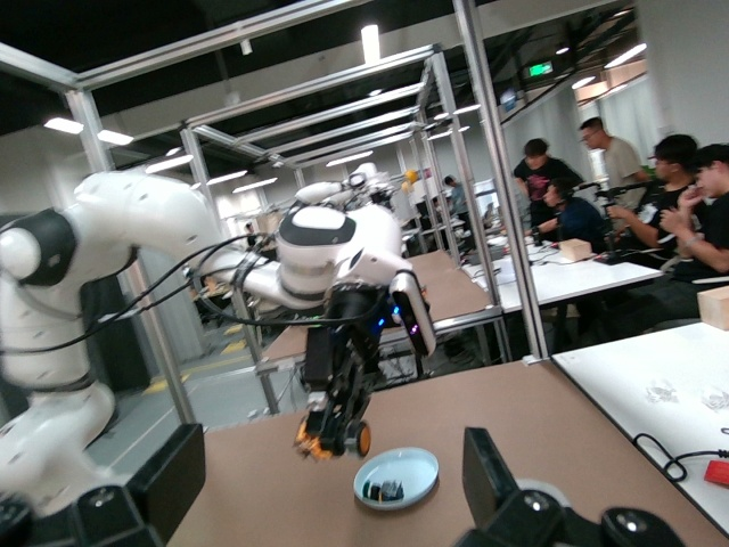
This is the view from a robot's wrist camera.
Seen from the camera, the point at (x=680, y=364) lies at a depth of 43.6 in.
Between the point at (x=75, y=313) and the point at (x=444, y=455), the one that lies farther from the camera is the point at (x=444, y=455).
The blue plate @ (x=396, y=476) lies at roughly 37.0 in from the camera.
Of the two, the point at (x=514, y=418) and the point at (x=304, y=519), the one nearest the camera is the point at (x=304, y=519).
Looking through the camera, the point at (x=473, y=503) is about 5.3 in away.
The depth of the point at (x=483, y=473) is 4.8 in.
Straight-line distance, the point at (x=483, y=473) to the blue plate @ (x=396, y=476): 35.5 in.
